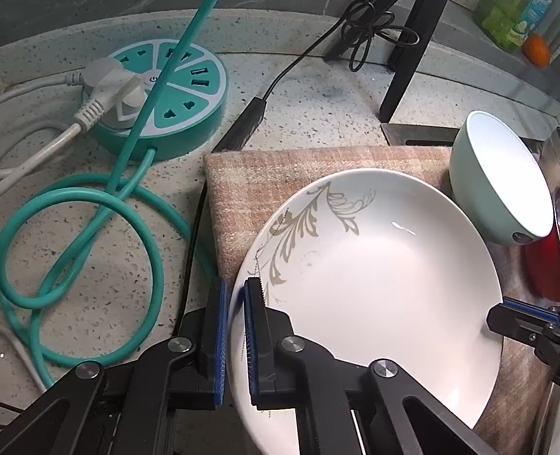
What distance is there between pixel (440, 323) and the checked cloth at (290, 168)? Pixel (440, 323) and the checked cloth at (290, 168) sit about 14.7 cm from each other.
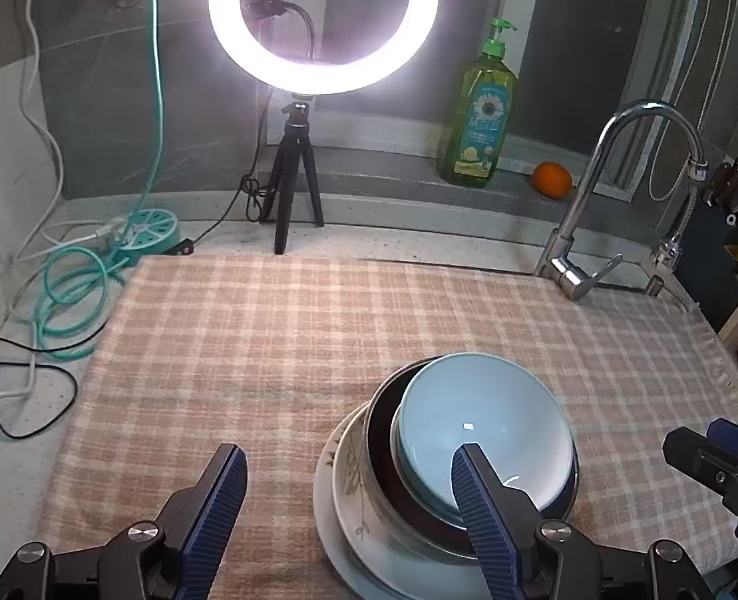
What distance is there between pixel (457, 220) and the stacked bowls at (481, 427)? Pixel (457, 220) and the stacked bowls at (481, 427) sit about 50.2 cm from each other.
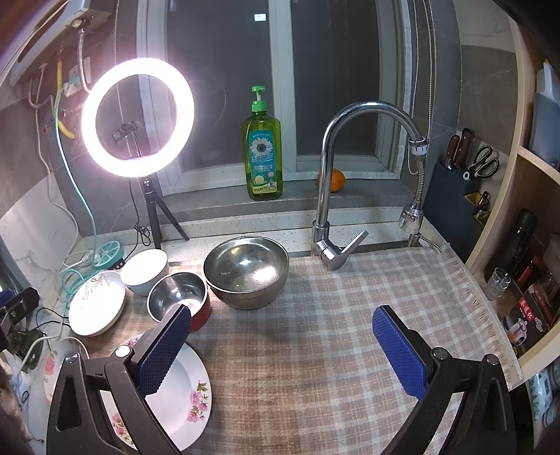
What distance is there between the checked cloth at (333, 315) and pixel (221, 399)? The checked cloth at (333, 315) and pixel (221, 399) sit about 22.7 cm from each other.
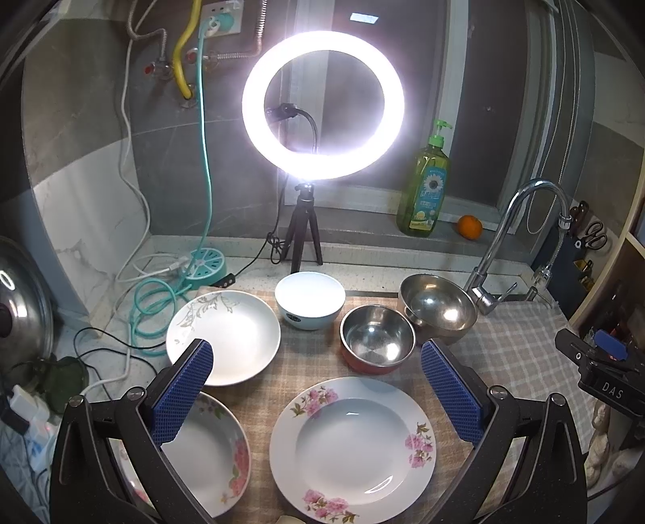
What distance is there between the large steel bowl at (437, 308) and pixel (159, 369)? The large steel bowl at (437, 308) and pixel (159, 369) sit about 50.8 cm from each other.
